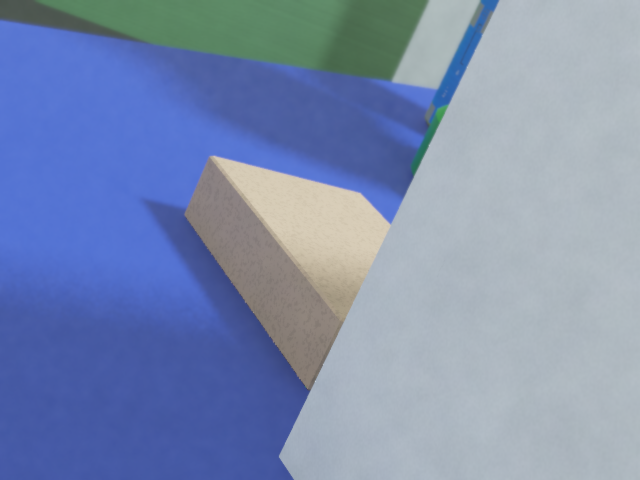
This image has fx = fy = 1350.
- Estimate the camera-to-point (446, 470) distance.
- The estimated depth of point (446, 470) from the camera is 278 millimeters.
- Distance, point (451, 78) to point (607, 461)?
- The actual distance between point (451, 78) and point (607, 461) is close to 477 millimeters.
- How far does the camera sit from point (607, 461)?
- The estimated depth of point (607, 461) from the camera is 243 millimeters.
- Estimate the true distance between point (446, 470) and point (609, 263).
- As the crow flies, point (446, 470) to point (609, 263) is 58 millimeters.
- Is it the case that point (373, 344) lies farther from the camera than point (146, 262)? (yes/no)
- No.
